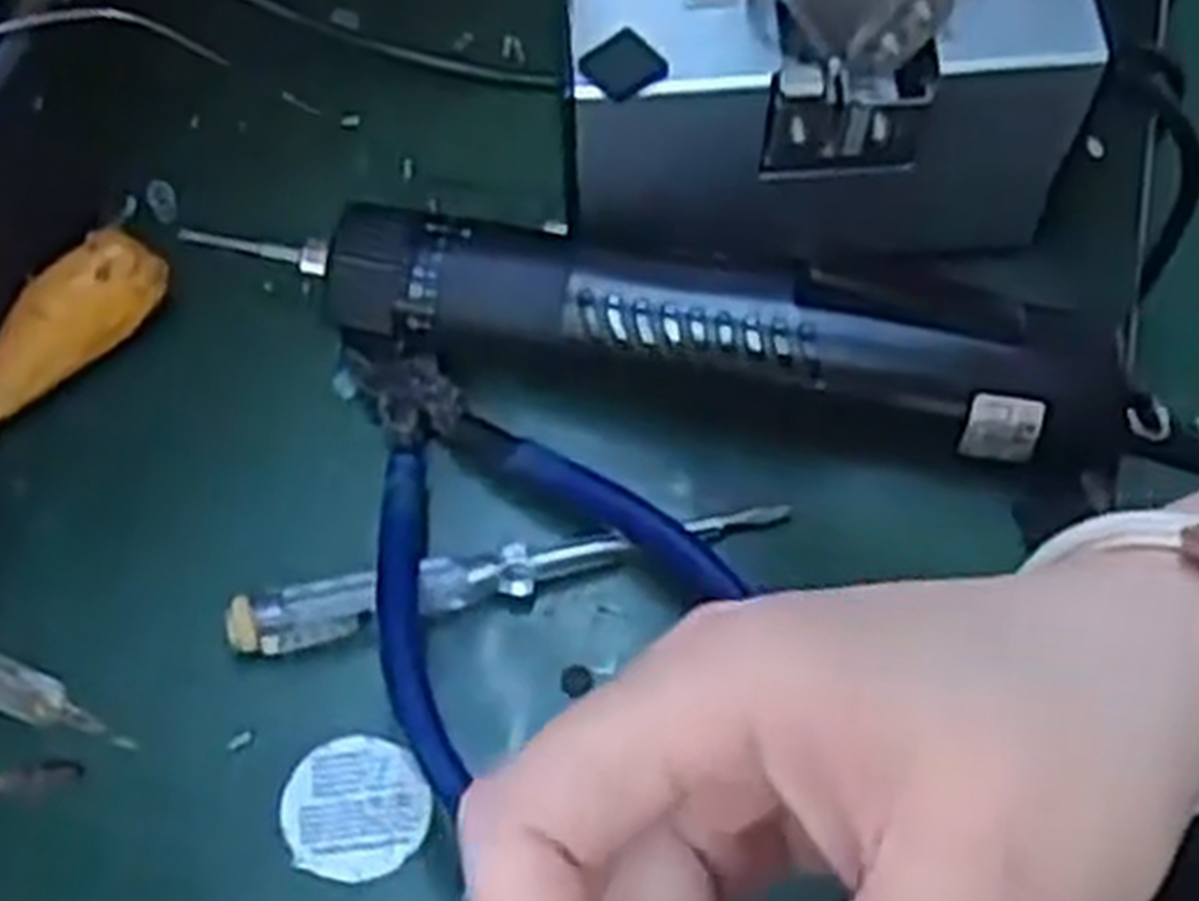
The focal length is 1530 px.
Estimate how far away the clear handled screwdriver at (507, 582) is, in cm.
37.7
